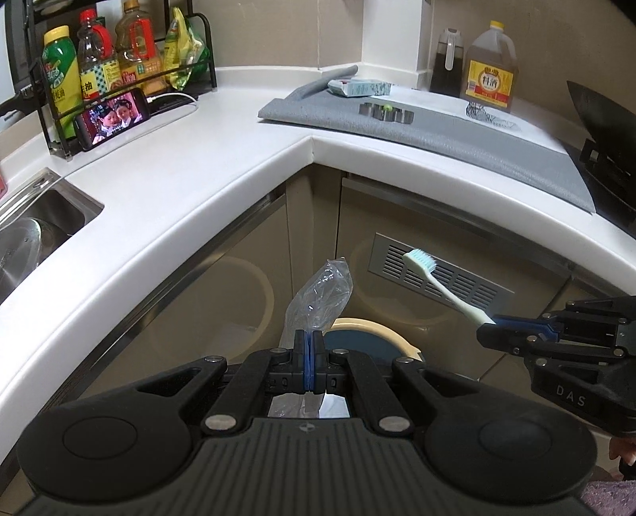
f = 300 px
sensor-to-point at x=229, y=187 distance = 27.5 cm
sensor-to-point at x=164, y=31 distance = 53.5 cm
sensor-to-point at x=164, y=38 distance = 54.4 cm
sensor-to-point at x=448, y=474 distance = 4.1 cm
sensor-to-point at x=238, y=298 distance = 37.6 cm
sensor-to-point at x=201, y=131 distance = 40.3 cm
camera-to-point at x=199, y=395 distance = 7.3 cm
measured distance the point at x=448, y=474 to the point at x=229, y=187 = 28.1 cm
